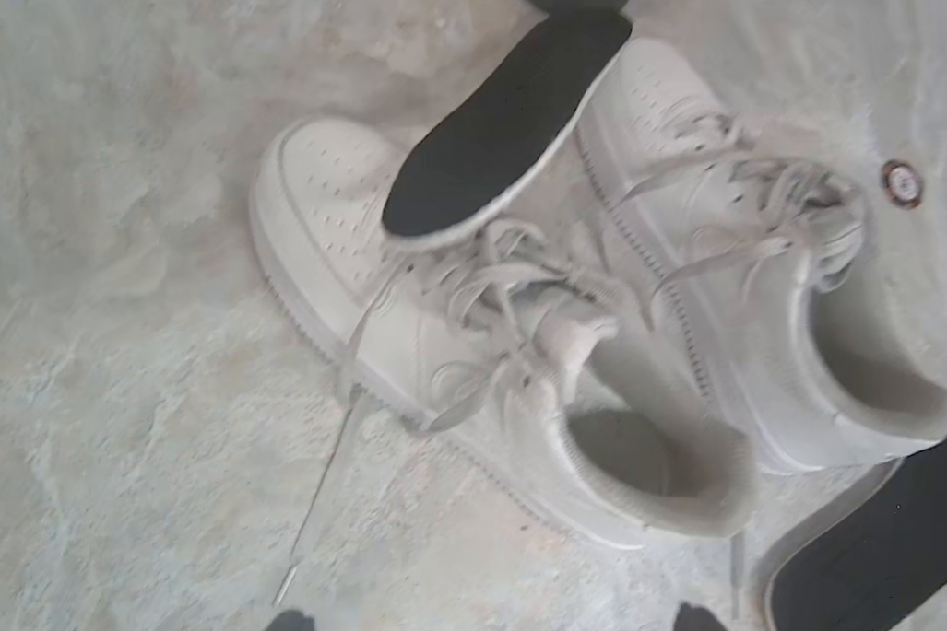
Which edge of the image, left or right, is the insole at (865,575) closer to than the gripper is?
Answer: right
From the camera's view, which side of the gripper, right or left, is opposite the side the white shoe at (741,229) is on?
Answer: left
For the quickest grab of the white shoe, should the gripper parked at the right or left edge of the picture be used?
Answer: right
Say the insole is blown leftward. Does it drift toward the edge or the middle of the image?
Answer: the middle
